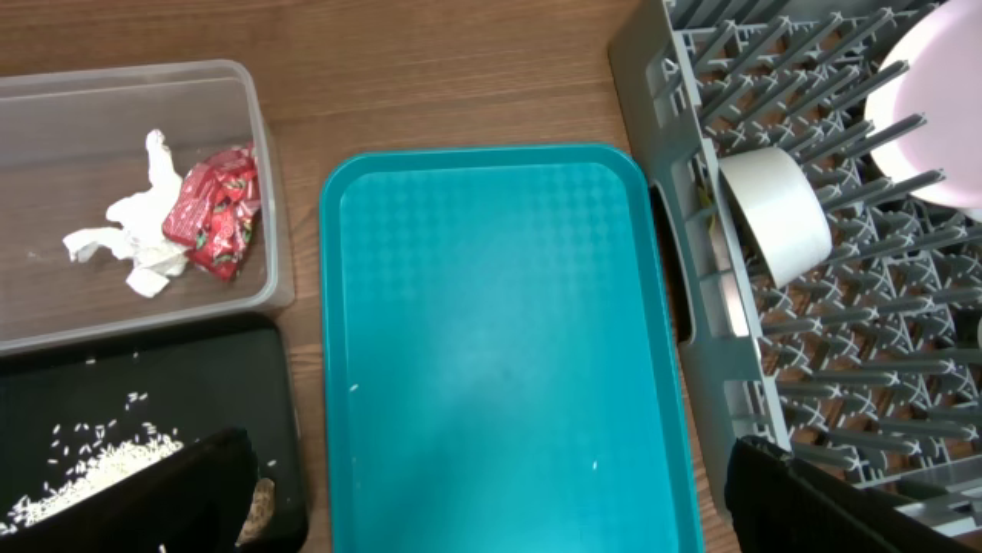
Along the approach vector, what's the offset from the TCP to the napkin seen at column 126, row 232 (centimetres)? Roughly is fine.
Approximately 30 cm.
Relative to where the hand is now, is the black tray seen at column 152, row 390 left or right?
Left.
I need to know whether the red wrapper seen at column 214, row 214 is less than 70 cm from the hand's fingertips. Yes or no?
Yes.
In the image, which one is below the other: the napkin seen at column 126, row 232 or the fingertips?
The fingertips.
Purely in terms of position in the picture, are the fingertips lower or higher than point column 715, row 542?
Higher.
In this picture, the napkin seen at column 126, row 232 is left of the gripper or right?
Left.
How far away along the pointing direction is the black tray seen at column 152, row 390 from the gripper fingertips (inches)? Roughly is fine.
Approximately 10 in.
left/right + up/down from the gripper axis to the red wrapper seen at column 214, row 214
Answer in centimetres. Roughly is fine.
21 cm to the left, 5 cm down.
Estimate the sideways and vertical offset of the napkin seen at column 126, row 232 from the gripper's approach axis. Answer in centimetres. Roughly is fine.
29 cm to the left, 7 cm down.
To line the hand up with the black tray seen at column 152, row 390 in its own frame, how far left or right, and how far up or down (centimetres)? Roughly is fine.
28 cm to the left, 19 cm down.
